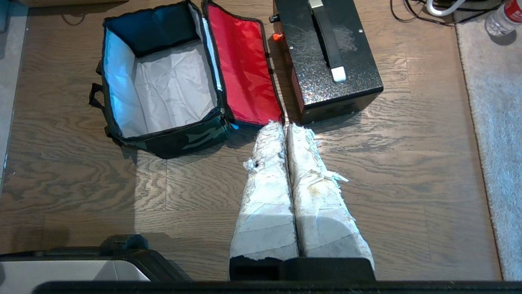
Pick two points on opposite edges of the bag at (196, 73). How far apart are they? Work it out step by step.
Physical size ≈ 47.1 cm
Endpoints: (89, 99), (268, 57)
Size in the image = √((268 - 89)² + (99 - 57)²) = 184 px
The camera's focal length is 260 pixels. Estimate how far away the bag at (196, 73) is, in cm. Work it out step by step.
Distance from the camera = focal length · physical size / size in the image = 260 · 47.1 / 184 = 66.6 cm
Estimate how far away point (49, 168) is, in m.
0.640
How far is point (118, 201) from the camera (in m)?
0.617
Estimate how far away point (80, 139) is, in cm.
65.0
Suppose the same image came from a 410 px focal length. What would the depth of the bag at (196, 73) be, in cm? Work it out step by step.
Distance from the camera = focal length · physical size / size in the image = 410 · 47.1 / 184 = 105.0 cm
